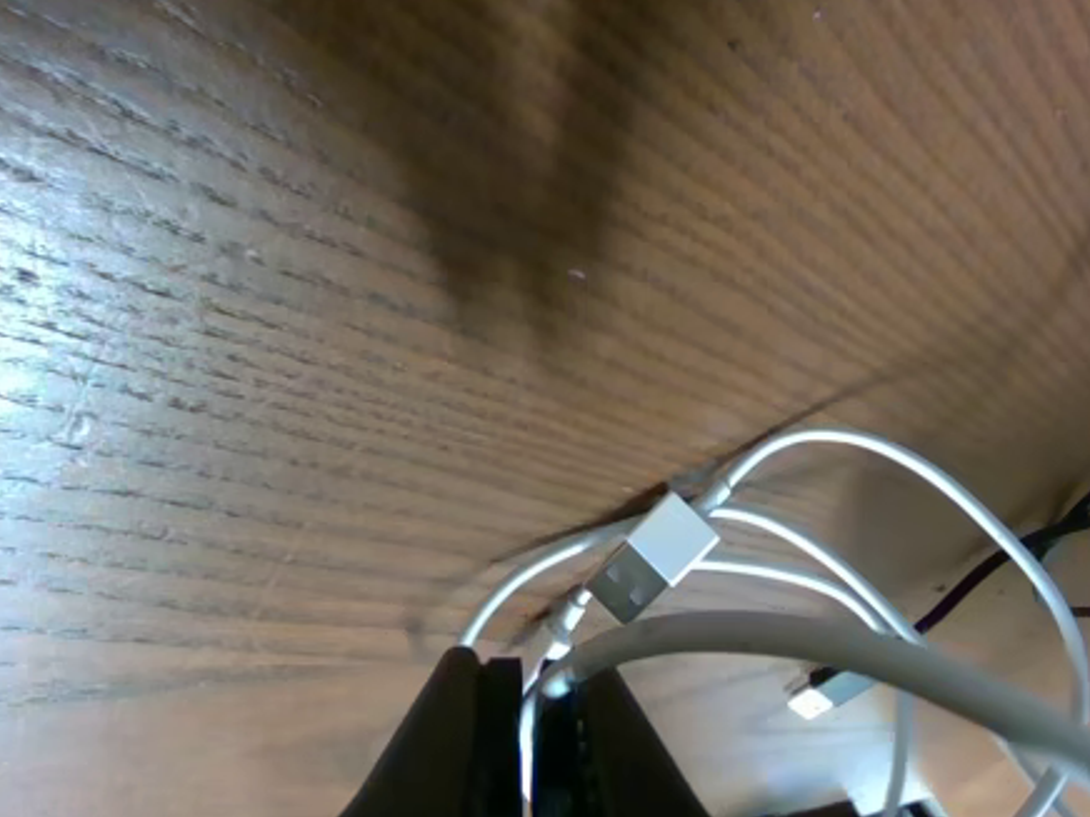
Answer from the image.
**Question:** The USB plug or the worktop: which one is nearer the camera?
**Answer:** It looks like the worktop is nearer.

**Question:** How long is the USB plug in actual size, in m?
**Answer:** 0.026m or so.

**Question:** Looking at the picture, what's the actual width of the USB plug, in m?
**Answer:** 0.013m or so.

